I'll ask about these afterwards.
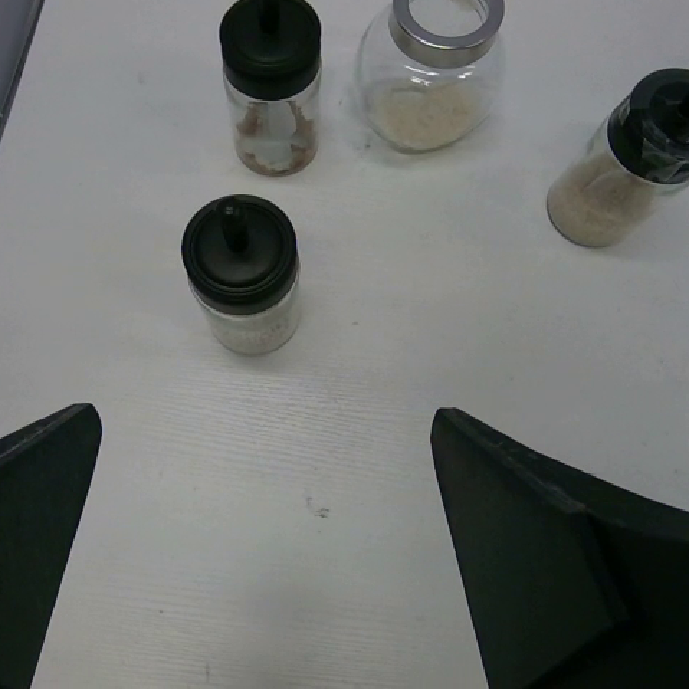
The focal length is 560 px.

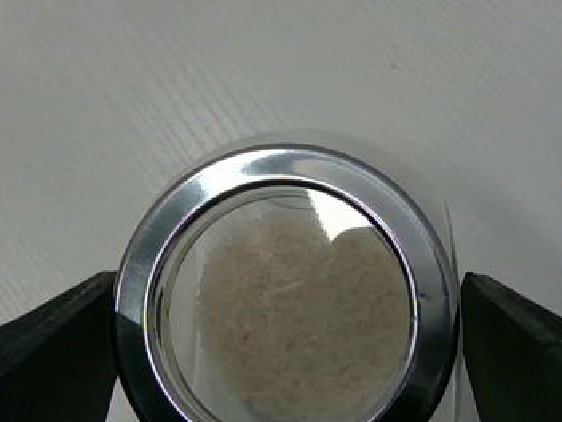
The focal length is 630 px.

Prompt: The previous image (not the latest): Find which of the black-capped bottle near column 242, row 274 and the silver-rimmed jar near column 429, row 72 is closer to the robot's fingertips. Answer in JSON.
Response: {"result": "black-capped bottle"}

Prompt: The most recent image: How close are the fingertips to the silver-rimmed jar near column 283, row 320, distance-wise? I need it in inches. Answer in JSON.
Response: {"result_in": 3.0}

